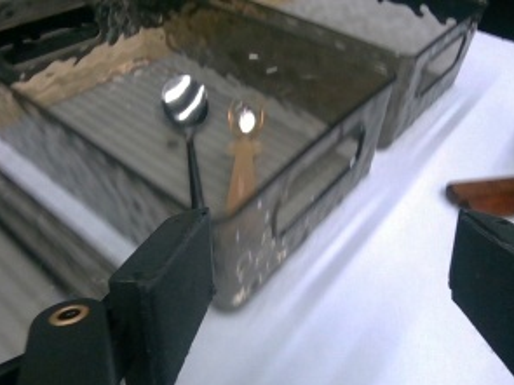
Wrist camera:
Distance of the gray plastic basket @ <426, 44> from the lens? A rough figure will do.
25 cm.
